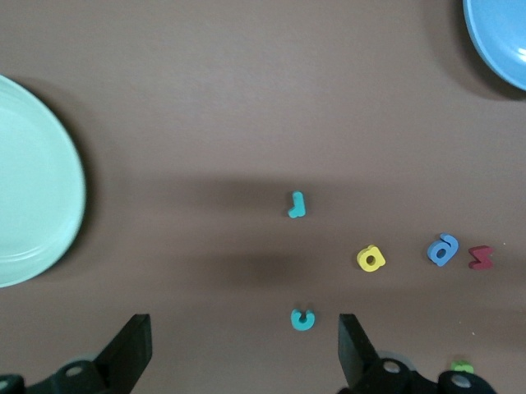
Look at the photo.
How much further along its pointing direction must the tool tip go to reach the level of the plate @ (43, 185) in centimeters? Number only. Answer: 13.5
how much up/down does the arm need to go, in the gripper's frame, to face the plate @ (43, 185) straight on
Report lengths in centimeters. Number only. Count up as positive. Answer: +6.5
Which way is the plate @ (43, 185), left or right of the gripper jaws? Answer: left
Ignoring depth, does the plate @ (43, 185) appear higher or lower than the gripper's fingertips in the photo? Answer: higher
